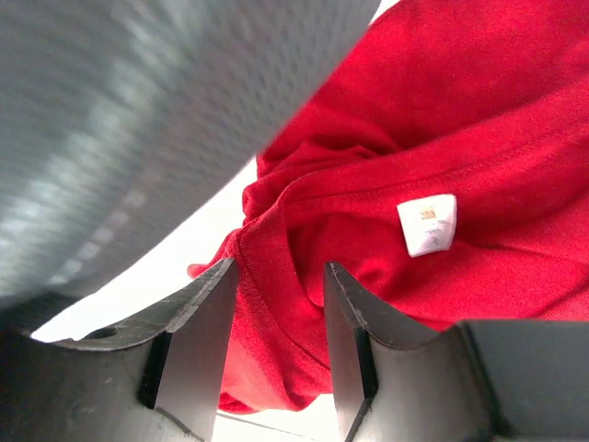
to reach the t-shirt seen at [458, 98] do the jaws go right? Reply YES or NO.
YES
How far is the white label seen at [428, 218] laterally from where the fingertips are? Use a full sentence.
To line the gripper up with the white label seen at [428, 218], it needs to move 6.7 cm to the right.
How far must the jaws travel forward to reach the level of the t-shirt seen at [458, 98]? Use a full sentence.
Counting only the direction the gripper points, the t-shirt seen at [458, 98] is ahead of the jaw tips by 7.6 cm.
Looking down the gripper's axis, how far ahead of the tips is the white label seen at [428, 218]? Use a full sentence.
Depth-wise, along the approach, the white label seen at [428, 218] lies in front of the fingers by 2.3 cm.
